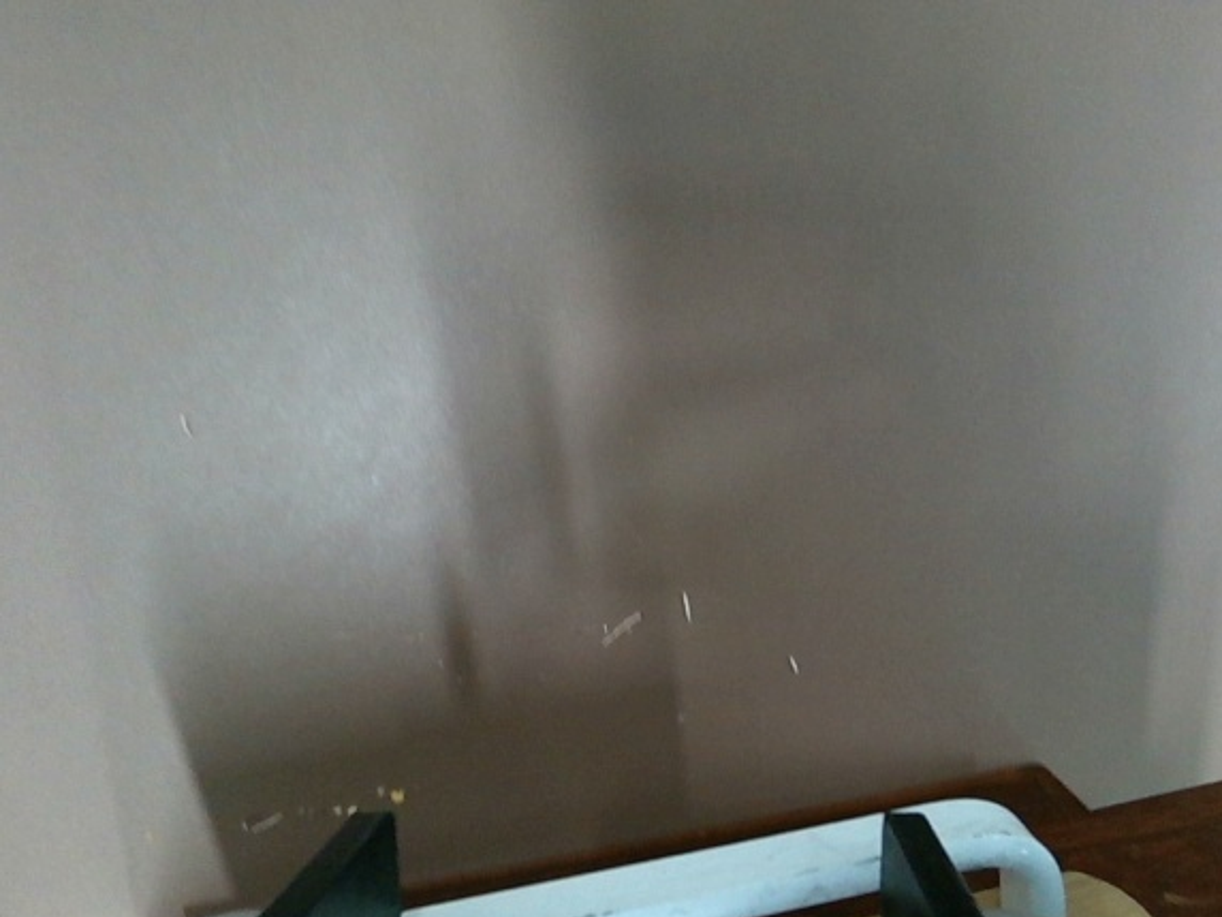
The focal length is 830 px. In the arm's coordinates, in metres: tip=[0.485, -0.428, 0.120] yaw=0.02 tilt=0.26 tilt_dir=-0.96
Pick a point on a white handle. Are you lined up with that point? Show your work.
White handle: at (706, 894)
Where the gripper would land: (638, 835)
Gap right in the image ≈ 0.010 m
Gap up in the image ≈ -0.002 m
Image right, in the arm's axes = (cos(yaw), sin(yaw)) = (cos(0.02), sin(0.02)) = (1.000, 0.020)
Image up, in the arm's axes = (-sin(yaw), cos(yaw)) = (-0.020, 1.000)
Move = gap right * image right + gap up * image up = 0.010 * (1.000, 0.020) + (-0.002) * (-0.020, 1.000) = (0.010, -0.002) m
Goal = tip + move = (0.485, -0.428) + (0.010, -0.002) = (0.495, -0.430) m
Distance to move = sqrt(0.010^2 + (-0.002)^2) = 0.010 m
Lined up (within 0.02 m)? 0.010 < 0.02, so yes
